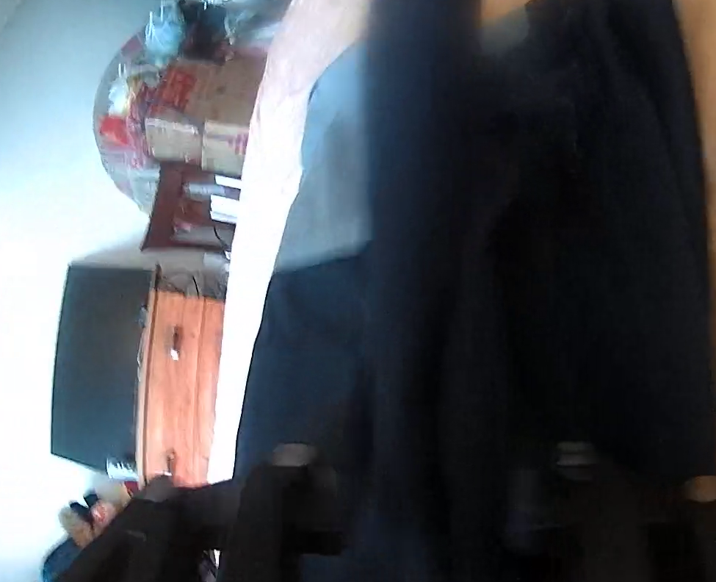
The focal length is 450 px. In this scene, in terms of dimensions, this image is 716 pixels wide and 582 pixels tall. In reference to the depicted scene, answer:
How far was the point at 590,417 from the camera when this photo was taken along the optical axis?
0.091 m

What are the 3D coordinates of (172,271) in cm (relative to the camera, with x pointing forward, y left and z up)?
(183.9, 80.0, 7.4)

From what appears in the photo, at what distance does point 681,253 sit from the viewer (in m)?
0.075

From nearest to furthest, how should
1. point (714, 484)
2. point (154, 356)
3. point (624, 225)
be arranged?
point (714, 484) → point (624, 225) → point (154, 356)

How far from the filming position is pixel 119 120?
1824mm

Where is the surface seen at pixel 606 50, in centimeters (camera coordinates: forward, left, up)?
(9.4, -6.4, 6.4)

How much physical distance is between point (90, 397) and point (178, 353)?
0.536 meters

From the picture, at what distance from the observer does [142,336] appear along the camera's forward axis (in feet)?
5.249

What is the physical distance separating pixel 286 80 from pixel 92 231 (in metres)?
1.589

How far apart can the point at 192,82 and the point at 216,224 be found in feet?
2.121

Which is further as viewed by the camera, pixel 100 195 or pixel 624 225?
pixel 100 195

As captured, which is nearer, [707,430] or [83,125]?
[707,430]

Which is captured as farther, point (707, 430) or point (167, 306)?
point (167, 306)

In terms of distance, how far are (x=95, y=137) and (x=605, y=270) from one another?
2.377 meters

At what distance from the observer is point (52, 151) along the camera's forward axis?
1821 millimetres

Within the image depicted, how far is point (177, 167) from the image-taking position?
6.312 feet

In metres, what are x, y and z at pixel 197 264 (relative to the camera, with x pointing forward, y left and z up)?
(1.879, 0.696, 0.104)

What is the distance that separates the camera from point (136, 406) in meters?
1.531

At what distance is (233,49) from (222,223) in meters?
0.821

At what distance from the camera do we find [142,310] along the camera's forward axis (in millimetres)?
1640

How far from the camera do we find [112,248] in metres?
1.859

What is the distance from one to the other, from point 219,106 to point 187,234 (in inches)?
22.32

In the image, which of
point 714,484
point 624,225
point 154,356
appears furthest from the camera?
point 154,356
